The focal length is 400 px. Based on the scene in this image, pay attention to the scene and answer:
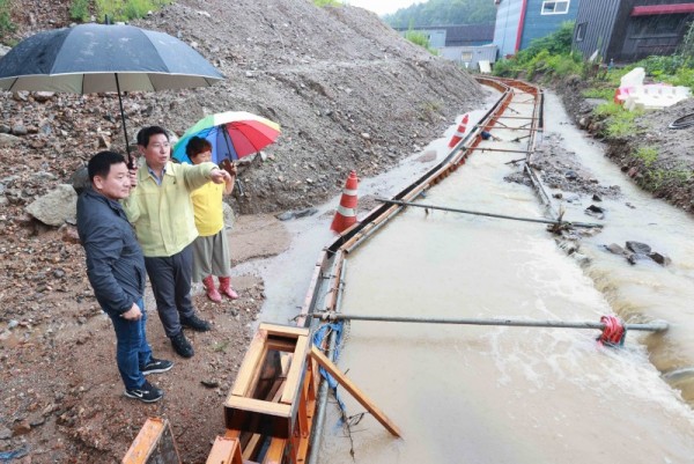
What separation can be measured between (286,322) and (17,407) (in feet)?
7.19

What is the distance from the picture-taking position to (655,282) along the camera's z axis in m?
5.22

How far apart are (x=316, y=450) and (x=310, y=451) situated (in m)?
0.04

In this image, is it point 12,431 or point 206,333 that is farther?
point 206,333

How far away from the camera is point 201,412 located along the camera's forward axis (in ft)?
9.77

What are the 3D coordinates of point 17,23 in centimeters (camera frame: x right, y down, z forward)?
(-625, -395, 754)

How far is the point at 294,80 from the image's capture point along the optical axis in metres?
9.48

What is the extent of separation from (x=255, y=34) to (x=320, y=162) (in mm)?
6097

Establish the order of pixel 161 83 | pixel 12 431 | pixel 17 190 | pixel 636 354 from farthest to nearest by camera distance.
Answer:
pixel 17 190 → pixel 636 354 → pixel 161 83 → pixel 12 431

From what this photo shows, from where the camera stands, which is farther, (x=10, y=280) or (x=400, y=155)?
(x=400, y=155)

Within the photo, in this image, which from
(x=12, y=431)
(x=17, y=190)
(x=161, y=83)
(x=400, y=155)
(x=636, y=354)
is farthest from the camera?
(x=400, y=155)

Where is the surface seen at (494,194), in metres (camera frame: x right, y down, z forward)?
(3.24, -0.81, 8.71)

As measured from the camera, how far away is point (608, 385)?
12.3ft

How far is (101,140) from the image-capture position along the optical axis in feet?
19.1

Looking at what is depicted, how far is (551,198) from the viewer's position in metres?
8.23

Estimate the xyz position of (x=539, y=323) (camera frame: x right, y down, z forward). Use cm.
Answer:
(183, 87, 378)

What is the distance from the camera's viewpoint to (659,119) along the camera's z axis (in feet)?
36.3

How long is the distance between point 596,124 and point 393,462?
1467cm

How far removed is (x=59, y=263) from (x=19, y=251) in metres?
0.45

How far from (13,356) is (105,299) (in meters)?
1.62

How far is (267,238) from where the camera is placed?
5.82 metres

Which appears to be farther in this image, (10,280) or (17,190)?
(17,190)

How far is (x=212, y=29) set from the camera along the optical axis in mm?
10188
